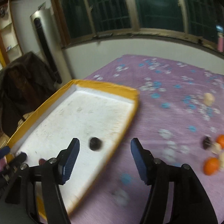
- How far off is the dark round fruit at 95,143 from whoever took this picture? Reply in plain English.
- Depth: 18.0 cm.
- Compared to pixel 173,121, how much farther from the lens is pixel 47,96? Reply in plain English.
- By about 69.3 cm.
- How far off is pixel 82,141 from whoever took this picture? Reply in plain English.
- It's about 20.3 cm away.
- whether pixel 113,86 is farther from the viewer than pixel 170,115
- Yep.
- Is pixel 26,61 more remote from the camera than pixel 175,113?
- Yep.
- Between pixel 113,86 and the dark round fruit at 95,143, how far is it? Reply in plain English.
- approx 15.6 cm
